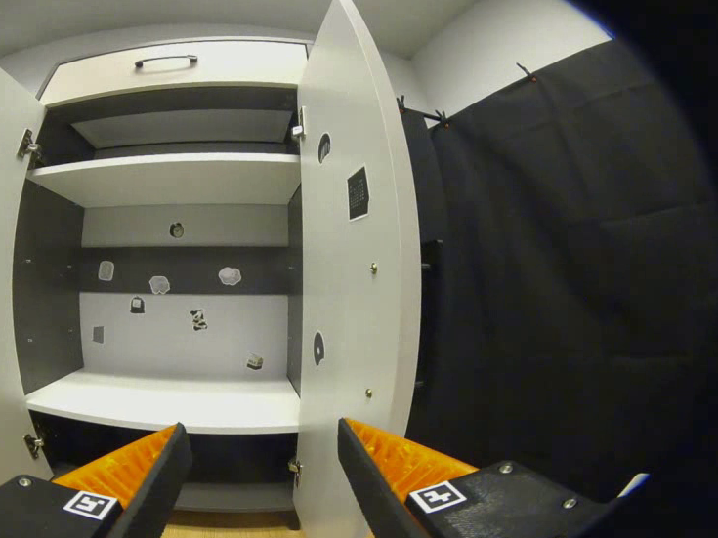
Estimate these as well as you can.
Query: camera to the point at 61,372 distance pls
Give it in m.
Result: Approximately 0.375 meters.
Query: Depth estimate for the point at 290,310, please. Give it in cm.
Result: Approximately 64.8 centimeters.
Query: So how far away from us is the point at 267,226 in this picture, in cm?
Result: Approximately 69.2 centimeters.
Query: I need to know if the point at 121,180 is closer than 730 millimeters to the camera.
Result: Yes.
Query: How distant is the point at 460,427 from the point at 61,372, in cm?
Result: Approximately 118.2 centimeters.
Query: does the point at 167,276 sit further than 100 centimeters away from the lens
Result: No.
